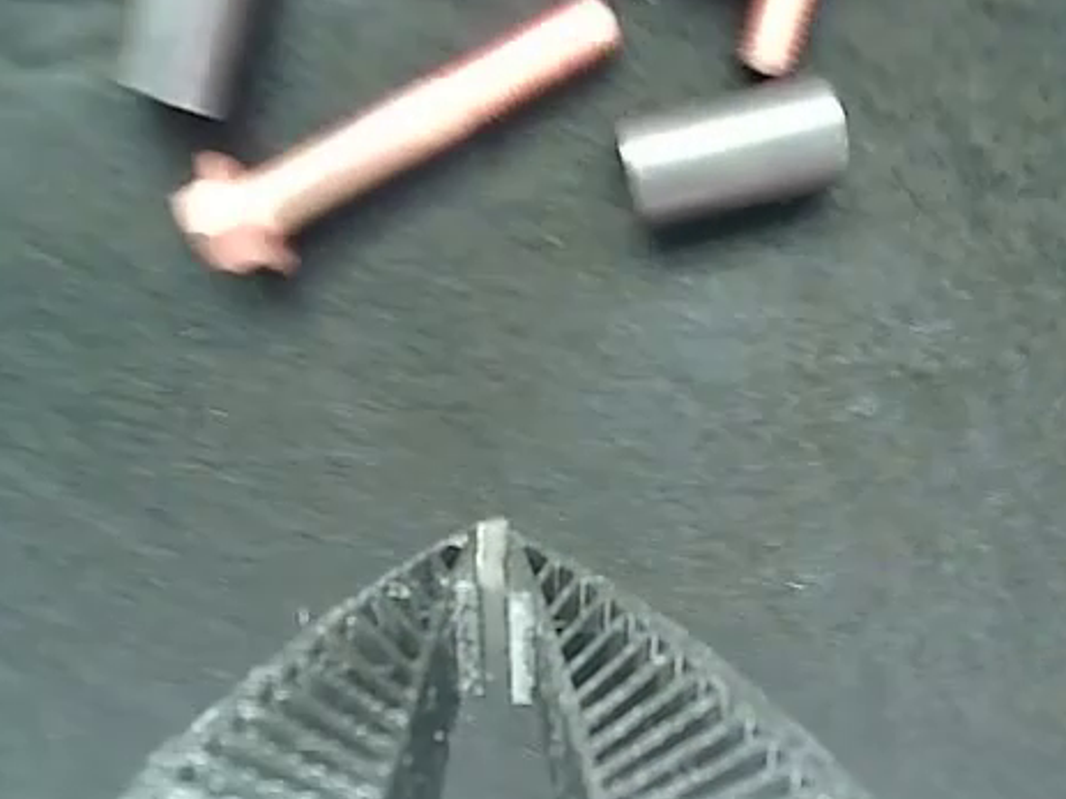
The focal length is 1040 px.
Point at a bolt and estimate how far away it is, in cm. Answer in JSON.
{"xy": [397, 130], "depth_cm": 17.5}
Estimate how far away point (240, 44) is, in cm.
17.0
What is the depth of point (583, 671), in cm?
10.8
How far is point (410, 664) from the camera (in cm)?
10.6
